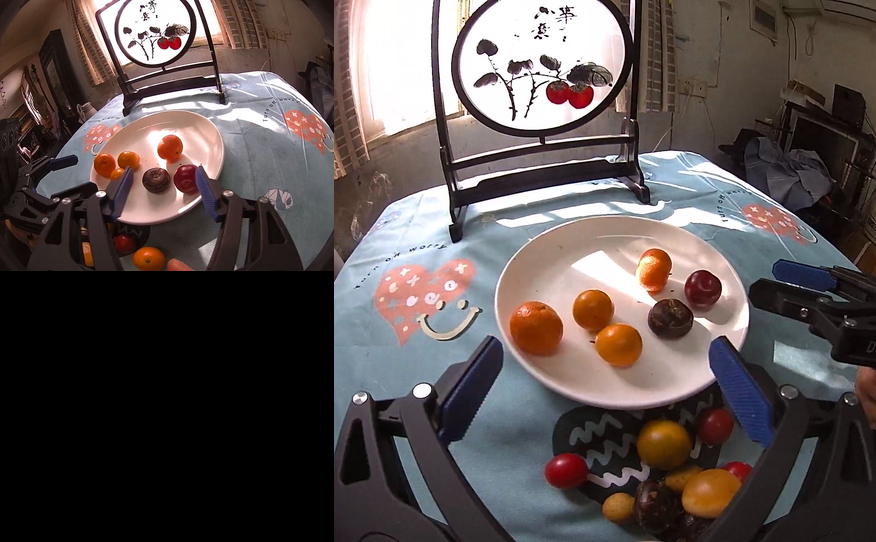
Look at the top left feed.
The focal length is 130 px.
Before the grasp: does the brown fruit at pixel (156, 180) fit within a 70 millimetres grip aperture? (yes/no)

Yes.

